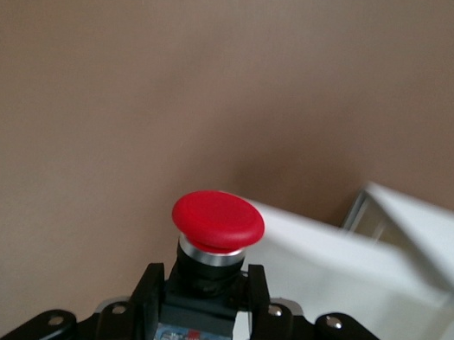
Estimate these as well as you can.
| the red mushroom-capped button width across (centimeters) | 3.8 |
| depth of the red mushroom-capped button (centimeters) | 13.7 |
